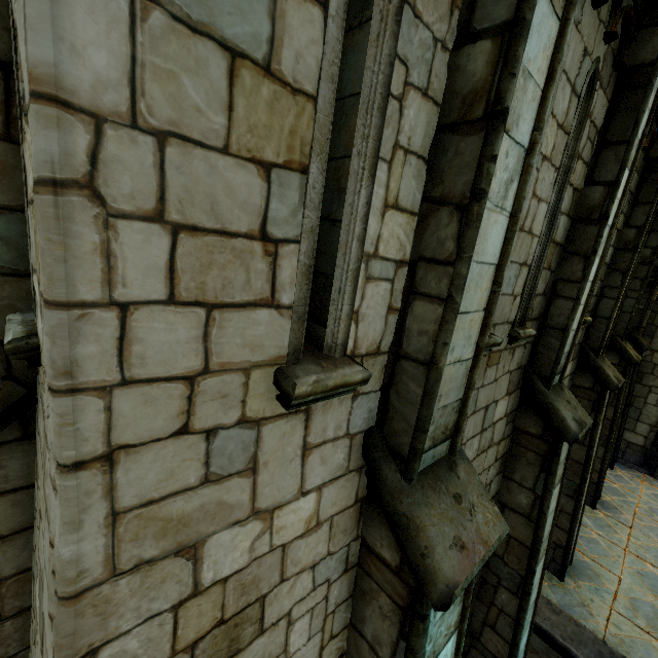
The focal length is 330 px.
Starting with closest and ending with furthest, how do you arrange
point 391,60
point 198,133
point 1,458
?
point 198,133 < point 391,60 < point 1,458

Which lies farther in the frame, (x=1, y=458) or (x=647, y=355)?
(x=647, y=355)

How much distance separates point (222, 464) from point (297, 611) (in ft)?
4.26

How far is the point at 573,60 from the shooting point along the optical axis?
2.62 metres

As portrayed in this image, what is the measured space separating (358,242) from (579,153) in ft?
10.7

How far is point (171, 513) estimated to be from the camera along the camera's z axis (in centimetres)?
131

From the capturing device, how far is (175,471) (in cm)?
128

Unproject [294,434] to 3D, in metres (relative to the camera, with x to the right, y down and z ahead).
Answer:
(-0.18, 0.54, 1.68)

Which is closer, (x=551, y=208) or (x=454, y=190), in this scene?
(x=454, y=190)

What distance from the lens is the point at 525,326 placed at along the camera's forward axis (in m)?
3.75

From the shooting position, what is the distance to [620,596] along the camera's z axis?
668 cm

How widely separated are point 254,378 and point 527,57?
2.02 metres

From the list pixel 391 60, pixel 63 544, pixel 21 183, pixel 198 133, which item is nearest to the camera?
pixel 198 133

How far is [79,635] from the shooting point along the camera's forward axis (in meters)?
1.17

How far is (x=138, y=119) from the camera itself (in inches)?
35.5

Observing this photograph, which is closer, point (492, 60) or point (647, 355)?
point (492, 60)

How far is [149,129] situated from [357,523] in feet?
7.95

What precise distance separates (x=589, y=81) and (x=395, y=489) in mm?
3973

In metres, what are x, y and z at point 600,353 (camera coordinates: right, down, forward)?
(5.37, 0.48, 6.50)

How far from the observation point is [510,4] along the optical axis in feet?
4.78

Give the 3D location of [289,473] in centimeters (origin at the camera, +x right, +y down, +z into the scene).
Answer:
(-21, 75, 171)

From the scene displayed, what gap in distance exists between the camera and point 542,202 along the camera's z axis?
3.01 meters

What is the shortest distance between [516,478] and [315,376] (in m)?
4.19
